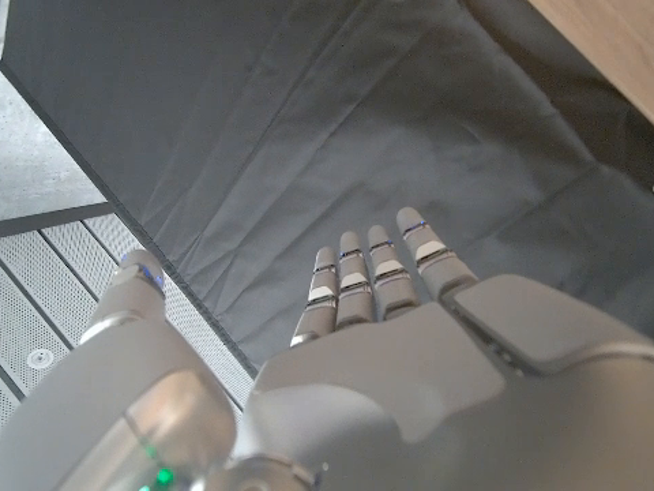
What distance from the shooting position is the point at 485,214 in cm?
50.0

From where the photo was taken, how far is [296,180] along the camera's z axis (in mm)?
592

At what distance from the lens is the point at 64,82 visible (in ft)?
2.370

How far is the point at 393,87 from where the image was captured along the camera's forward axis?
502mm

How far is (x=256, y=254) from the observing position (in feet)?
2.174

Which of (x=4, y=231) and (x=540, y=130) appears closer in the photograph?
(x=540, y=130)

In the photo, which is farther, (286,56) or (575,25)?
(286,56)

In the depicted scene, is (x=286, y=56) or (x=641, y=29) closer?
(x=641, y=29)

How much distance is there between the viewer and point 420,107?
1.628ft

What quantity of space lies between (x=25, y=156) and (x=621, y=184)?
5.597 ft

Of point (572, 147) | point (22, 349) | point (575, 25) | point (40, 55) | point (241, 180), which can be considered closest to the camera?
point (575, 25)

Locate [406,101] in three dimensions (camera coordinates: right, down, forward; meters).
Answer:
(0.124, -0.210, 0.500)

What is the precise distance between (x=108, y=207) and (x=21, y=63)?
38.40 inches

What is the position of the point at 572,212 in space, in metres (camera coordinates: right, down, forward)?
(0.349, -0.043, 0.466)

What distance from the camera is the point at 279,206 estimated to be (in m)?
0.617

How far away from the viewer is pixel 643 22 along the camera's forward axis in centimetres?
32.3

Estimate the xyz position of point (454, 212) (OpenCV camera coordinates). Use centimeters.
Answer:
(20.5, -4.9, 51.5)

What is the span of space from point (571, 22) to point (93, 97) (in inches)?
36.45

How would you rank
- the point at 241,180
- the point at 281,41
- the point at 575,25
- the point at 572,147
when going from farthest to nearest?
the point at 241,180 → the point at 281,41 → the point at 572,147 → the point at 575,25

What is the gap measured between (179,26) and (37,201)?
4.042 ft

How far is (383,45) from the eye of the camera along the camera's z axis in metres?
0.495

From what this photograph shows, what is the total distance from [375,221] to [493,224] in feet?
0.604

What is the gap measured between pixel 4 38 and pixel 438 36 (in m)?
1.090
